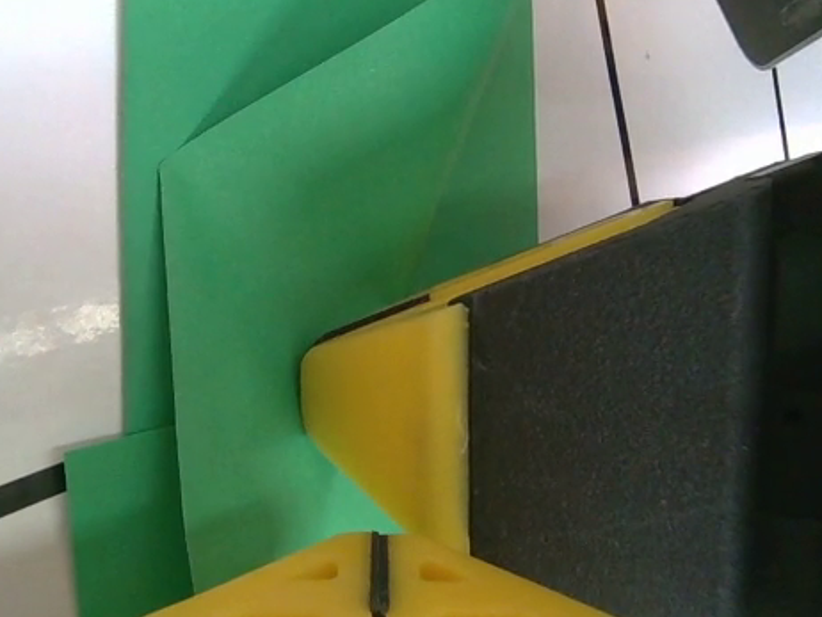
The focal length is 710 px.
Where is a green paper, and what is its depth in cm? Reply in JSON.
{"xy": [130, 552], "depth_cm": 10.0}
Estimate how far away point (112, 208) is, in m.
0.100
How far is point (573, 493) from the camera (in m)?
0.084
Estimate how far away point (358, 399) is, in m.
0.103
